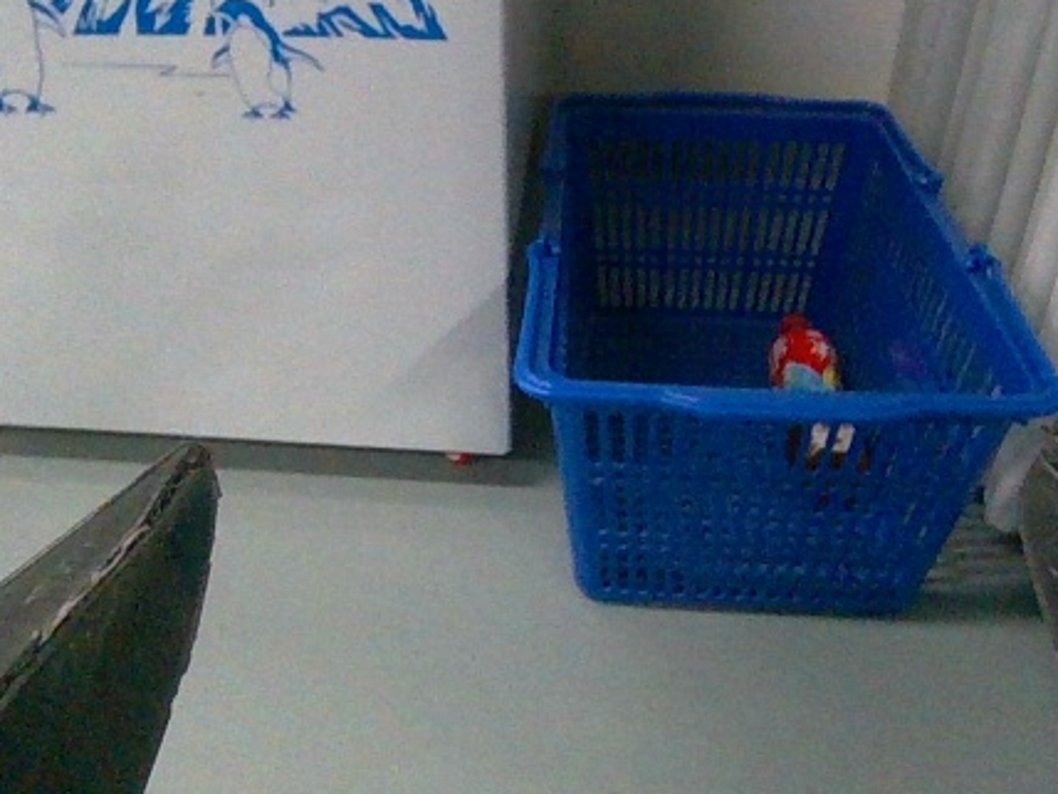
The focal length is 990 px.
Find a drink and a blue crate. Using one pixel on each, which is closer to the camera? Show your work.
Drink: pixel (804, 354), depth ≈ 88.5 cm
Blue crate: pixel (779, 483), depth ≈ 67.7 cm
Comparison: 67.7 < 88.5
Answer: blue crate
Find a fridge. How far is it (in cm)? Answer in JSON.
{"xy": [134, 30], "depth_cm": 64.1}
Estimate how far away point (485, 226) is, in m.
0.713
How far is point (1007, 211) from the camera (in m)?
0.790
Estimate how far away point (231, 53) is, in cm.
64.6
